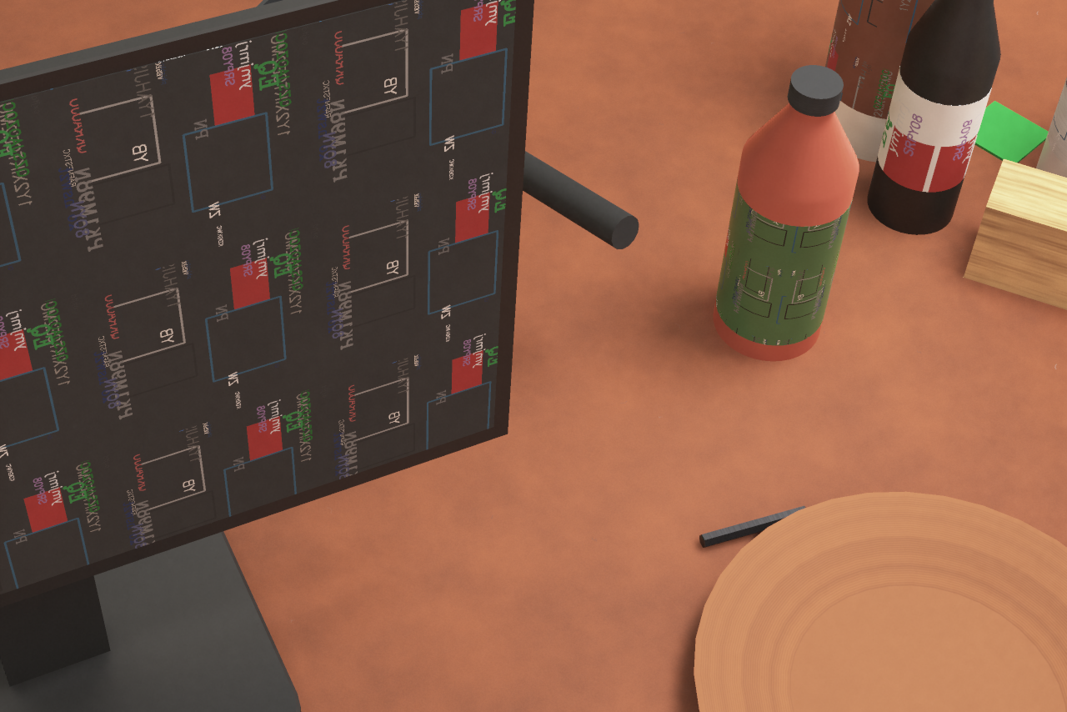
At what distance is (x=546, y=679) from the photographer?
100.7 centimetres

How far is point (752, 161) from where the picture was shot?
1080 millimetres

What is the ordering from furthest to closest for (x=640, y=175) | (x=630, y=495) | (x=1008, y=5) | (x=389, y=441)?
(x=1008, y=5) > (x=640, y=175) > (x=630, y=495) > (x=389, y=441)

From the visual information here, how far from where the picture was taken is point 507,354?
0.950 m

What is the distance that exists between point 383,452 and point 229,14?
0.993 feet

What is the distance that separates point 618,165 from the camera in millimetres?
1289

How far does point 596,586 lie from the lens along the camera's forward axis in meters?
1.050

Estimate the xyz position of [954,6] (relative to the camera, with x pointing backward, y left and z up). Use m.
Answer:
(-1.135, -0.260, 0.216)

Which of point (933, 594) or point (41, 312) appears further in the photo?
point (933, 594)

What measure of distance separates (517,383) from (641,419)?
81 millimetres

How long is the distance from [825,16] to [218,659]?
716 millimetres

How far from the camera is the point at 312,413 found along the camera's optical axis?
35.92 inches

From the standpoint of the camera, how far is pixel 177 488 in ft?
2.975

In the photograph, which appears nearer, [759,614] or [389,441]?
[389,441]

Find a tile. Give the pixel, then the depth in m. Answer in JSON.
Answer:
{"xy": [1008, 133], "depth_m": 1.329}

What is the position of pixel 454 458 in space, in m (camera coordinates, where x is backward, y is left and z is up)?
(-1.107, 0.047, -0.062)

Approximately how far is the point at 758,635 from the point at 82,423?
396 millimetres

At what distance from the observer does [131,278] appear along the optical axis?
0.792 meters
